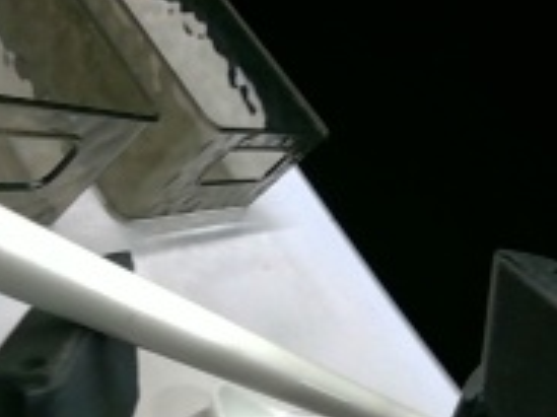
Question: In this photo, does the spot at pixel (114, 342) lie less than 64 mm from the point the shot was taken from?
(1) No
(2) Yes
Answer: 1

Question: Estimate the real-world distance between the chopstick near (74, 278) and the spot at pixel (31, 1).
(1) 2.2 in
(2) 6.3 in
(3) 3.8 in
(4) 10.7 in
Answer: 4

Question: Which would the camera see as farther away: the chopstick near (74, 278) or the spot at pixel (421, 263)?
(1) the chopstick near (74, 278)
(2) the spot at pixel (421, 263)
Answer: 2

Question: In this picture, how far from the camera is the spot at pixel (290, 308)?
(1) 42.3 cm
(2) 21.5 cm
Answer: 1

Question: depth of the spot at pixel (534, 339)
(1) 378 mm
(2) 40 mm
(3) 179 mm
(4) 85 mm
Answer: 4

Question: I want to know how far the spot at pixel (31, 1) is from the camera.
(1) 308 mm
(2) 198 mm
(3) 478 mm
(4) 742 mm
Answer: 1

